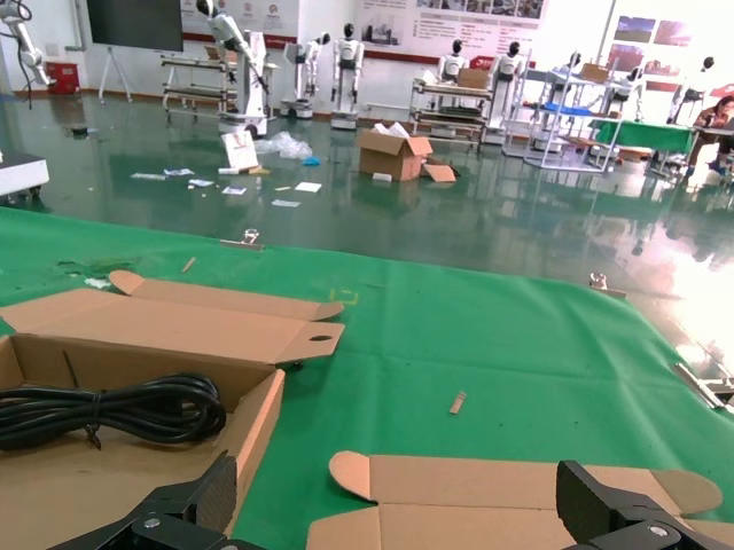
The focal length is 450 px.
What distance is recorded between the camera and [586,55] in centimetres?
507.4

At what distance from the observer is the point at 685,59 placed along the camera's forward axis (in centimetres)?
486.7

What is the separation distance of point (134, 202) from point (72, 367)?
9.384ft

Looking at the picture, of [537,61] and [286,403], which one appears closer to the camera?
[286,403]

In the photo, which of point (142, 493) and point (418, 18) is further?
point (418, 18)

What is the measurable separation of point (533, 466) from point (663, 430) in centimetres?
16.0

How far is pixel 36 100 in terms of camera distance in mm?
5499

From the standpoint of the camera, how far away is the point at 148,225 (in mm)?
2594

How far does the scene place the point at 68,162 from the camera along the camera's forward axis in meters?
3.511

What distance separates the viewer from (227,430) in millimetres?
349

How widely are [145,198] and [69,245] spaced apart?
2553 millimetres

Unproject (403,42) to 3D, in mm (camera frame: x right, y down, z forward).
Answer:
(408, -2850, 5406)

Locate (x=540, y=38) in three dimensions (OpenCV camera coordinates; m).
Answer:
(1.974, -2.767, 5.130)

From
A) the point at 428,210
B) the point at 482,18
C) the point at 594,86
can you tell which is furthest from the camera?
the point at 482,18

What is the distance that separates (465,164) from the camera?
4.841 m

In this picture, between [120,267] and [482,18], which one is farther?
[482,18]

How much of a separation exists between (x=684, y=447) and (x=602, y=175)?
5.312m

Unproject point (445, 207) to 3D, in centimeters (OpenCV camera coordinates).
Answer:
(59.1, -54.5, 349.5)

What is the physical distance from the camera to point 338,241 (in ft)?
8.857

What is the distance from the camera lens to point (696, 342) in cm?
207.9

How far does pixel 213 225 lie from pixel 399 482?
2.576 metres

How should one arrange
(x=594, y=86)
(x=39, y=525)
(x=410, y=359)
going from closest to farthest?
(x=39, y=525)
(x=410, y=359)
(x=594, y=86)

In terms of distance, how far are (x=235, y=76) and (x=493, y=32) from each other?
302.0cm
